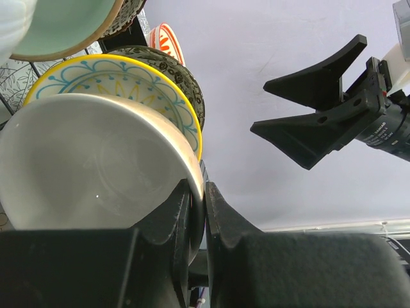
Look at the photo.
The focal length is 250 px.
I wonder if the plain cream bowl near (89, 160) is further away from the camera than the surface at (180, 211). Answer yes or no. yes
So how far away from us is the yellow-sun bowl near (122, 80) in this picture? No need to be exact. 17 cm
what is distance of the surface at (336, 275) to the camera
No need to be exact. 3 cm
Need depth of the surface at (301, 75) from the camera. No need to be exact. 31 cm
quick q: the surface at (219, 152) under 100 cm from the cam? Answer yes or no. yes
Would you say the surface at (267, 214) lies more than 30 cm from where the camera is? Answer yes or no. yes
